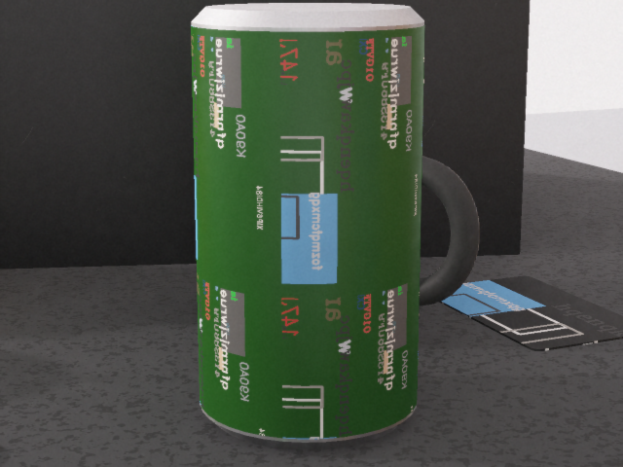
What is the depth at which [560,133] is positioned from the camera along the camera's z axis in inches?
210.81

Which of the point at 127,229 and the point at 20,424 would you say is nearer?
the point at 20,424

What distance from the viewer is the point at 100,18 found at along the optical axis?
508mm

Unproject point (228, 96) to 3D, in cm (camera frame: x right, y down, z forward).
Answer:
(-2.2, -3.6, 31.5)

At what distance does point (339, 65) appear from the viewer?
1.005 ft

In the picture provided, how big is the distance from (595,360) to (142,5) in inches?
9.60

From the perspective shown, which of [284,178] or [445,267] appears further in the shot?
[445,267]

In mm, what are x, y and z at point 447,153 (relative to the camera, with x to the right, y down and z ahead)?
(62, -37, 538)

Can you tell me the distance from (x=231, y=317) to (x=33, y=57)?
227mm

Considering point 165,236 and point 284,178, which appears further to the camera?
point 165,236

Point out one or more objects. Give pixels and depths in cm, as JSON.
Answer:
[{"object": "card", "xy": [535, 313], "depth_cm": 45.8}]

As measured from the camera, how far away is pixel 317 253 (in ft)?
1.039

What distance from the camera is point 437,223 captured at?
545mm

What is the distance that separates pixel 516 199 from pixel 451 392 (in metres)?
0.188

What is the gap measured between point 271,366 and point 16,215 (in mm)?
235

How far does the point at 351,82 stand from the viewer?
0.308 m

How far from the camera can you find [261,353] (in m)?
0.326

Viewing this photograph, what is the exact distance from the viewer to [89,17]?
0.507m
